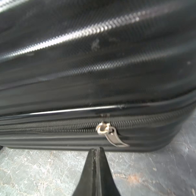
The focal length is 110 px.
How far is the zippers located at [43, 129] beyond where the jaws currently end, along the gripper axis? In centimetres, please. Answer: 2.4 centimetres.
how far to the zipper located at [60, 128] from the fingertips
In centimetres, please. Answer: 4.2 centimetres.
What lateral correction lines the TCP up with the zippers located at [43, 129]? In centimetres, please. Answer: 5.6 centimetres left.
